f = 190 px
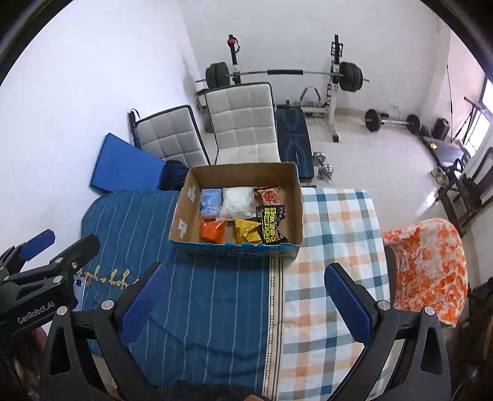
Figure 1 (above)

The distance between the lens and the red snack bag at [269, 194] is 61.6 cm.
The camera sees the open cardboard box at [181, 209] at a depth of 58.6 cm.
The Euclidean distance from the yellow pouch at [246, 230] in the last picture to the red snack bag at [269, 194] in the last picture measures 14.2 cm.
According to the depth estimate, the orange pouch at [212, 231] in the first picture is 58.3 cm from the camera.
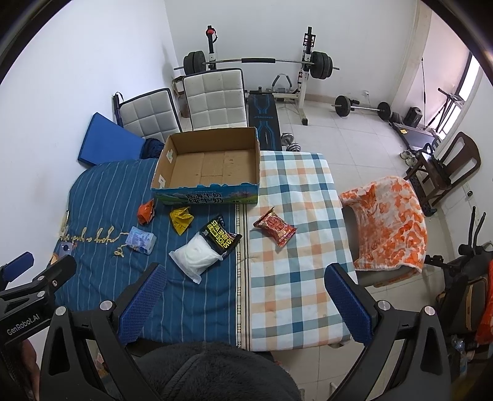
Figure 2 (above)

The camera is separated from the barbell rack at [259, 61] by 157.1 cm.
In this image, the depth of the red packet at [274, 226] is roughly 58.2 cm.
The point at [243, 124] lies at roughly 139.3 cm from the camera.
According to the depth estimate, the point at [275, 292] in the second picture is 52.0 cm from the camera.
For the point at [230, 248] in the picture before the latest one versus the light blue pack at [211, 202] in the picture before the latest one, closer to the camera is the point at [230, 248] in the picture before the latest one.
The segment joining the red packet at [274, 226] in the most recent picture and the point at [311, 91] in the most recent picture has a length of 242.1 cm.
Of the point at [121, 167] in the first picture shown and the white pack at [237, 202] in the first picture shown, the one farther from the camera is the point at [121, 167] in the first picture shown.
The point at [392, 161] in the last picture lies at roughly 174.8 cm from the camera.
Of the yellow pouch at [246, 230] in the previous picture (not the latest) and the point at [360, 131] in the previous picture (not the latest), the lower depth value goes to the yellow pouch at [246, 230] in the previous picture (not the latest).
